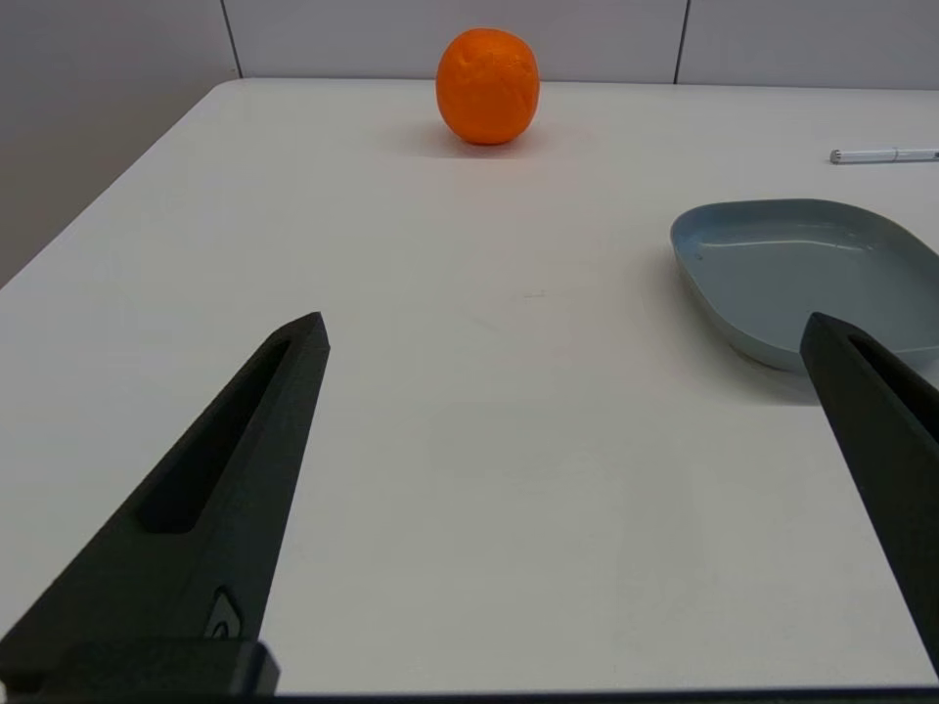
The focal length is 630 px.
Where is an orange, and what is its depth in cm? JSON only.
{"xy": [488, 66], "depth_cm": 41.8}
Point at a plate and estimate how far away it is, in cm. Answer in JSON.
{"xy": [783, 260], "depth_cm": 34.2}
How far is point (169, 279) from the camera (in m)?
0.331
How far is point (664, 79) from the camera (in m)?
0.580
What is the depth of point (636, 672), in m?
0.184
